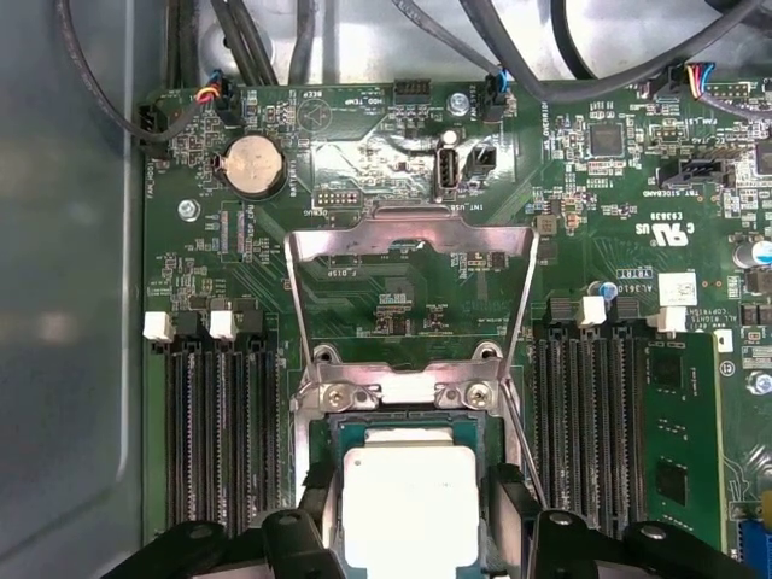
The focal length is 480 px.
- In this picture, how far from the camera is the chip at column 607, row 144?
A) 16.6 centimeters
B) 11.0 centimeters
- A
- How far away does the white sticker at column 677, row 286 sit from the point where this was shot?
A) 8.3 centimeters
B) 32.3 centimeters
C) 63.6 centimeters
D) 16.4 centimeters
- D
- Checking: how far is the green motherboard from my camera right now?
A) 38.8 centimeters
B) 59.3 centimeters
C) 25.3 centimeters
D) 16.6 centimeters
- D
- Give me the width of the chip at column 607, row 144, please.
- 1.1 centimeters.
